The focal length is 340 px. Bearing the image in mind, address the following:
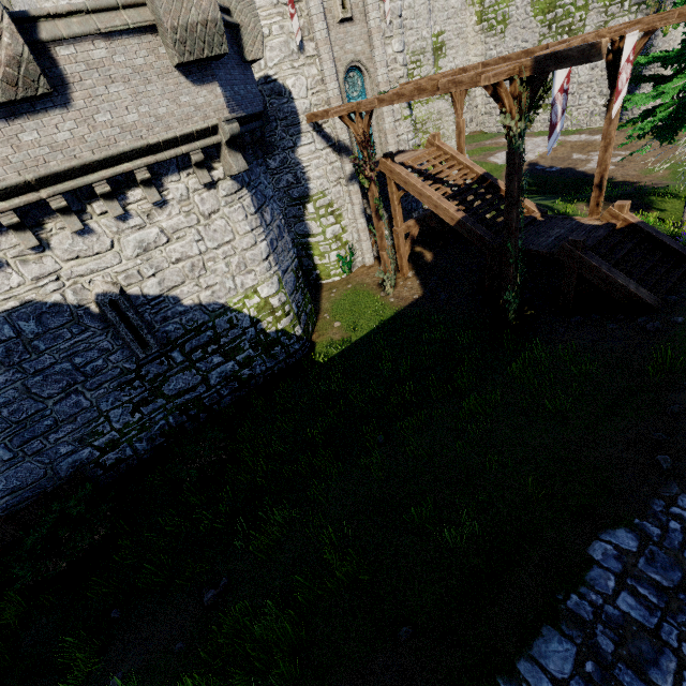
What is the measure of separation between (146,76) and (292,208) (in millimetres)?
9392

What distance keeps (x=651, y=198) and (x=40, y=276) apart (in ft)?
78.1

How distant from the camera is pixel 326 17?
14.1 m

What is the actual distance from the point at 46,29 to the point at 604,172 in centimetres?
1659

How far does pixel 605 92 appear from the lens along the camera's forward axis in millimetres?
28031

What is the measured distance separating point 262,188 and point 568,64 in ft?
29.6

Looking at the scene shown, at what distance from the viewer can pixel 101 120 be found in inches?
309

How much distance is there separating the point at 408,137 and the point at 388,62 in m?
3.48

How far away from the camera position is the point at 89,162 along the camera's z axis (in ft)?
26.1

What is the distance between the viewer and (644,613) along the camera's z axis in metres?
3.95

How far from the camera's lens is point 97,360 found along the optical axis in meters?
9.94

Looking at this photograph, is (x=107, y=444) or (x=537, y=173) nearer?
(x=107, y=444)

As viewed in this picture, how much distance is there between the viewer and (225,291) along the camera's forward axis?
11477mm

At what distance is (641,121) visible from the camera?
1259 cm

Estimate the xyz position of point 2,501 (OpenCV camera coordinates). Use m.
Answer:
(-9.69, 4.50, 9.77)

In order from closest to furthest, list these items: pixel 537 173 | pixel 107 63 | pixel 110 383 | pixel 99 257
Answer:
1. pixel 107 63
2. pixel 99 257
3. pixel 110 383
4. pixel 537 173

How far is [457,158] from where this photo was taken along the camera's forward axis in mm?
15250

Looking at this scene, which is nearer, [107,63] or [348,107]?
[107,63]

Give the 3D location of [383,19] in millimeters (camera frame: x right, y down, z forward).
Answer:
(1822, -14648, 15547)

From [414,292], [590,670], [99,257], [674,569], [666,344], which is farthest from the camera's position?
[414,292]

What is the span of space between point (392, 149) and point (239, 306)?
12115mm

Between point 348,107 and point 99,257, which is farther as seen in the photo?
point 348,107

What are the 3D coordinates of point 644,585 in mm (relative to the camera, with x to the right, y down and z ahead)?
(3625, 2917, 4121)
